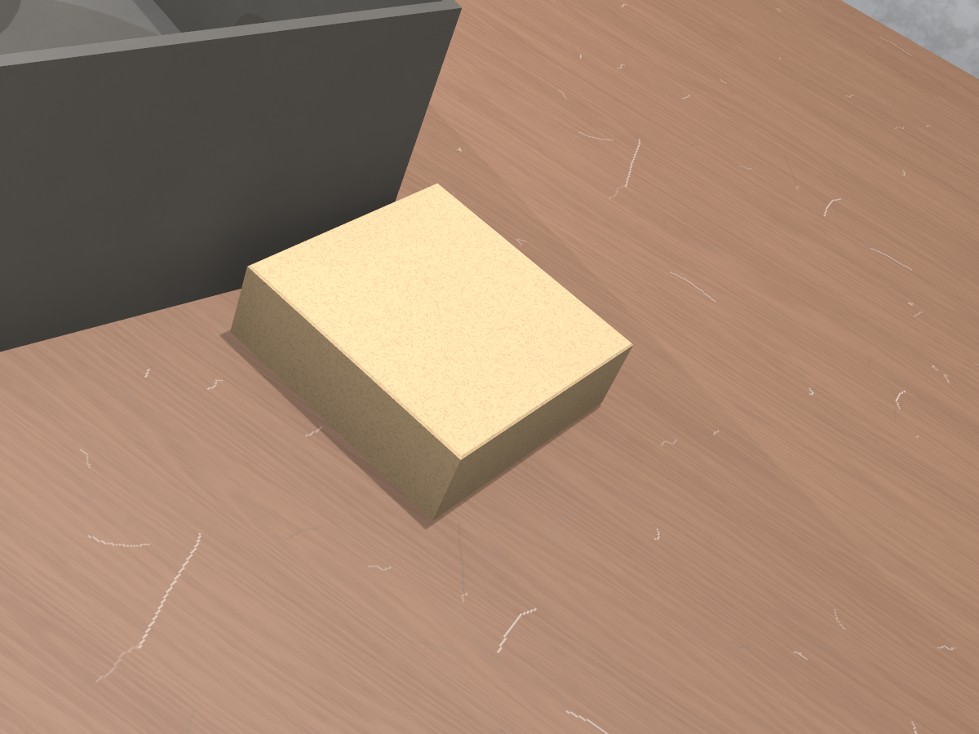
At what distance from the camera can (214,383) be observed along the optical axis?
48.7cm

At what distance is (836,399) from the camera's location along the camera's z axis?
0.597 m

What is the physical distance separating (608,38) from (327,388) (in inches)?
14.36

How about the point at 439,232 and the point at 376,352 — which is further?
the point at 439,232

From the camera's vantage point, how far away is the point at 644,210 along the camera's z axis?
654 millimetres

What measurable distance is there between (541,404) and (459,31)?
1.004ft

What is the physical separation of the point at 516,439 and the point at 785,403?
154mm

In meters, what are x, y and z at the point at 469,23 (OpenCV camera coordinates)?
(-0.011, -0.186, 0.727)

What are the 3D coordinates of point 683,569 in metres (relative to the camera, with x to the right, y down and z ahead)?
(0.071, 0.075, 0.496)

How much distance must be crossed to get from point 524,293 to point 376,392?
0.283ft

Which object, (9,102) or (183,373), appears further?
(183,373)

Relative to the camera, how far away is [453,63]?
69.3cm

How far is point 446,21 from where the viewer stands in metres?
0.488

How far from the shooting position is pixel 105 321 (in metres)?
0.489

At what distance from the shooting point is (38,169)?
16.42 inches

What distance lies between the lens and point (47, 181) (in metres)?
0.423

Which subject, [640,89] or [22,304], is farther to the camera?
[640,89]

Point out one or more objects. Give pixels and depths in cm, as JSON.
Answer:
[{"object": "box", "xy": [428, 344], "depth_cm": 48.4}]
